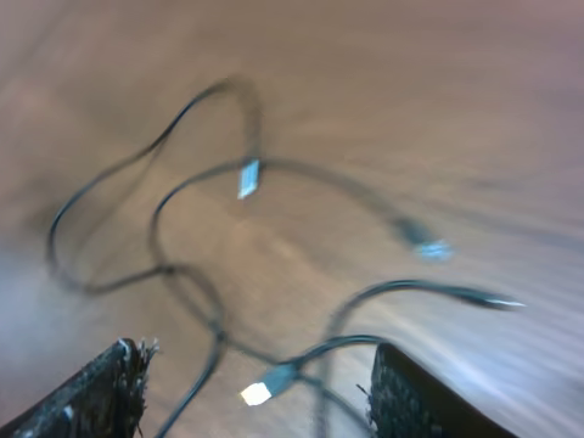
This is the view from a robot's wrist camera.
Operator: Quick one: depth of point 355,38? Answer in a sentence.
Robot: The camera is separated from point 355,38 by 0.416 m.
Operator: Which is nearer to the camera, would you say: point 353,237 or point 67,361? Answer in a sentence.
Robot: Of point 67,361 and point 353,237, the one nearer the lens is point 353,237.
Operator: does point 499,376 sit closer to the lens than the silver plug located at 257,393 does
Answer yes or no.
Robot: yes
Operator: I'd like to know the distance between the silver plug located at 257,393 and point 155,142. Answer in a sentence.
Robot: Between the silver plug located at 257,393 and point 155,142, the distance is 0.314 m.
